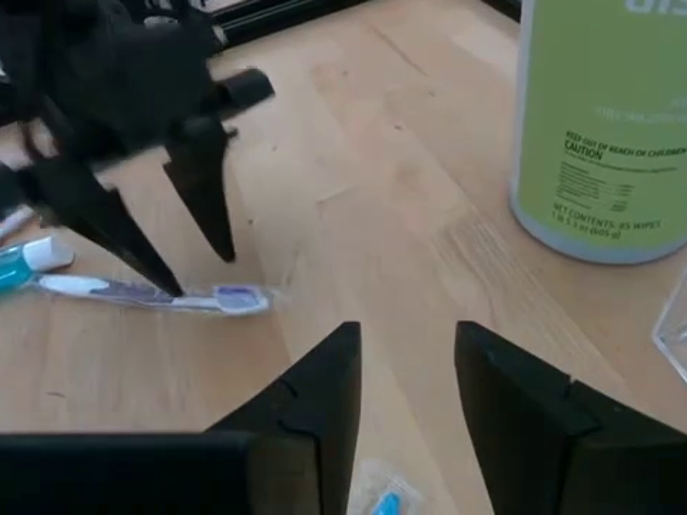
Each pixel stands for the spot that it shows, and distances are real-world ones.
Q: distance between the spot at pixel <245, 281> and the spot at pixel <530, 112>?
Answer: roughly 18.8 centimetres
Along the viewing direction, how far away is the spot at pixel <530, 112>?
Answer: I'd say 21.7 centimetres.
Check if the spot at pixel <202, 256> is closer to camera than the spot at pixel <364, 293>. True or false?
Answer: false
Does the spot at pixel <292, 83> or the spot at pixel <245, 281> sit farther from the camera?
Answer: That would be the spot at pixel <292, 83>.
how far the spot at pixel <464, 199> from the spot at pixel <663, 196>
Answer: About 11.9 centimetres, straight-line.
Determine whether the spot at pixel <464, 199> is positioned farther from the camera than the spot at pixel <663, 196>. True or false?
Answer: true
If I drew a straight line from the spot at pixel <202, 256> to the spot at pixel <364, 293>, how long would it be?
Answer: About 11.9 centimetres apart.
